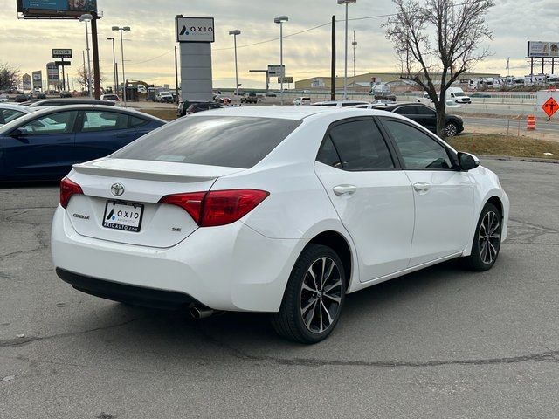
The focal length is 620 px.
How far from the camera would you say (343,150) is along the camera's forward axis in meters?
4.76

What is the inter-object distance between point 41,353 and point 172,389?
3.64 ft

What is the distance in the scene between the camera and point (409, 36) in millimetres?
21562

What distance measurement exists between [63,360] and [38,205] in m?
6.33

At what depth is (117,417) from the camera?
3.34 meters

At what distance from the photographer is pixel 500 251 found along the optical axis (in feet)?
24.0

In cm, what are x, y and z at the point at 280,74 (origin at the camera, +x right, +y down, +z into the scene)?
(11, -1088, 4994)

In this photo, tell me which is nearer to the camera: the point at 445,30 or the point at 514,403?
the point at 514,403

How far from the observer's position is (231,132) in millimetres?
4668

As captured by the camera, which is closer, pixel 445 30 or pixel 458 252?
pixel 458 252

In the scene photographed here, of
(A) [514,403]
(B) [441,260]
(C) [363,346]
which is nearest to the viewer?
(A) [514,403]

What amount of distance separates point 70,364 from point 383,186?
261cm

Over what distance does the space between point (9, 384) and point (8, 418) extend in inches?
17.2

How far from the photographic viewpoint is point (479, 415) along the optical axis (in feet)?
11.2

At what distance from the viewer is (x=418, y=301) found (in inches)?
213

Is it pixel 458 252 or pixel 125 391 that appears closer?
pixel 125 391

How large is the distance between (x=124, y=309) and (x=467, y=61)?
1909 centimetres

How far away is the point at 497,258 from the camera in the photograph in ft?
22.7

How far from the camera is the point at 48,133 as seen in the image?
37.1 feet

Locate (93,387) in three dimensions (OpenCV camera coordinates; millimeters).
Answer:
(-1103, 1056, 3682)

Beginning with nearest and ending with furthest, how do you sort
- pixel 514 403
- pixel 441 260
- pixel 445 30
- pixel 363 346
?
pixel 514 403 → pixel 363 346 → pixel 441 260 → pixel 445 30

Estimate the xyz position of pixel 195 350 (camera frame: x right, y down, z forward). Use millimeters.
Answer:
(-580, 971, 4266)

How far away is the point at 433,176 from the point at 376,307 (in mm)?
1281
